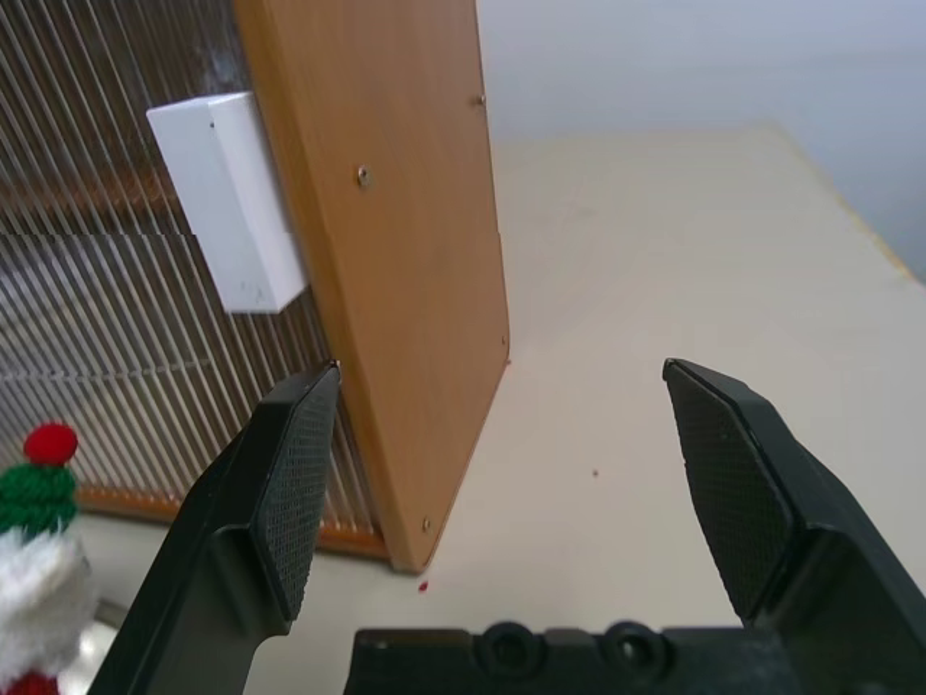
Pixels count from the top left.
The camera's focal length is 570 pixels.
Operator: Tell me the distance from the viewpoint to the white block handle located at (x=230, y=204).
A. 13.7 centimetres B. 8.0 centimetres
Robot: A. 13.7 centimetres
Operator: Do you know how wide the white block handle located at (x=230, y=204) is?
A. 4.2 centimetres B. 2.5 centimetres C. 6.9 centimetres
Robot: B. 2.5 centimetres
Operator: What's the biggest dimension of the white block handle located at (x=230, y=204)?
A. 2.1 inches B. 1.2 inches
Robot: A. 2.1 inches
